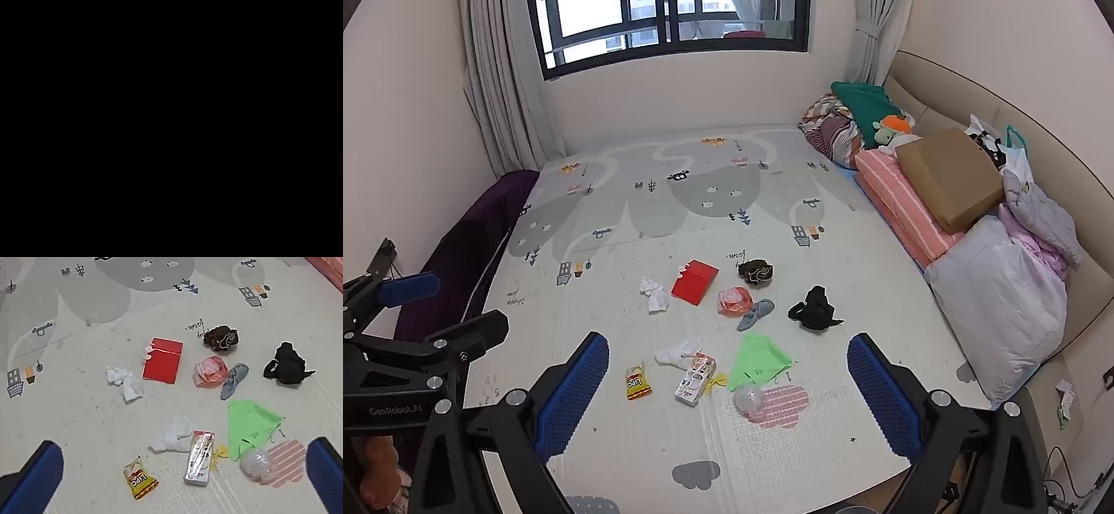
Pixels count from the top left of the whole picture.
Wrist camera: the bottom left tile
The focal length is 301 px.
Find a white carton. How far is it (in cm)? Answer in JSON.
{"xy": [199, 465], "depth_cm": 67.4}
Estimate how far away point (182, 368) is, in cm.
84.8
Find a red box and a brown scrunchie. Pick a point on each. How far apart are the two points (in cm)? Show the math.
Red box: pixel (163, 360), depth: about 81.8 cm
Brown scrunchie: pixel (222, 338), depth: about 84.7 cm
Gap in the image plane: about 17.6 cm
Depth gap = 84.7 - 81.8 = 2.9 cm
Total distance = sqrt(gap in the image plane^2 + depth gap^2) = sqrt(17.6^2 + 2.9^2) = 17.8 cm
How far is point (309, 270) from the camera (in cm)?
114.4
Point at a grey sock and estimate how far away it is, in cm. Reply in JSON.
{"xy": [234, 380], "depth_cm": 80.5}
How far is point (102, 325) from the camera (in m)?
0.934
